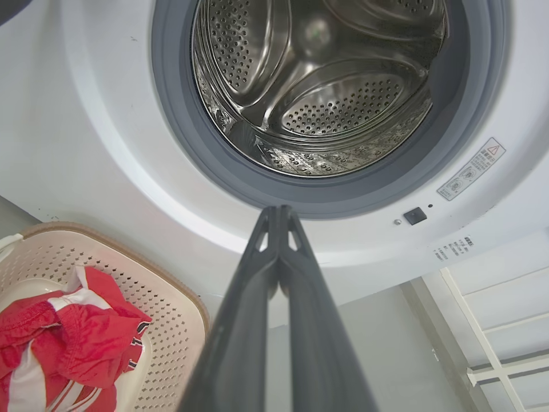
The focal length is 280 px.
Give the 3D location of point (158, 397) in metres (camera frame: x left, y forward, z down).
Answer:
(0.173, 0.424, 0.285)

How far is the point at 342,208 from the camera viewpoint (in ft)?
1.187

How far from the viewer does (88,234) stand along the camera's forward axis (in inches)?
15.45

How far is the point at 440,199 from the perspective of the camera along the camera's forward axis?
331 millimetres

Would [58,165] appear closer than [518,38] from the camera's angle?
No

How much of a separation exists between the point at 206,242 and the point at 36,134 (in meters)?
0.252

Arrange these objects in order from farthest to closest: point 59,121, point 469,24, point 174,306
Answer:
point 174,306 > point 59,121 > point 469,24

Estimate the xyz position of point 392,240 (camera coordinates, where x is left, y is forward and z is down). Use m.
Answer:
(-0.163, 0.382, 0.047)

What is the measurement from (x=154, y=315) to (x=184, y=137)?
31.5cm

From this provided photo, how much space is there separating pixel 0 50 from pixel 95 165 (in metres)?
0.149

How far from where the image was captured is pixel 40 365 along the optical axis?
35.0 centimetres

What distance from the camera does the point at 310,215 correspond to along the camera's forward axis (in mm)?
376

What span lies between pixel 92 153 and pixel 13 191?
0.621ft

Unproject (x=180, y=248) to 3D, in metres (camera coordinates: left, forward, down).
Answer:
(0.143, 0.437, 0.065)

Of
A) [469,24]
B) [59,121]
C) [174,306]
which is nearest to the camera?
[469,24]

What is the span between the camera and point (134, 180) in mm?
369

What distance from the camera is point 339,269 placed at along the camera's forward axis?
40.9 cm

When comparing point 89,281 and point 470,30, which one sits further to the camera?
point 89,281

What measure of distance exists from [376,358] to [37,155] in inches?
43.73

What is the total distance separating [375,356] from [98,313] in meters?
0.965

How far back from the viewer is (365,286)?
0.427 m

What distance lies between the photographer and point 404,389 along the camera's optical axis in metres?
1.050

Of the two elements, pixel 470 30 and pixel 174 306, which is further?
pixel 174 306
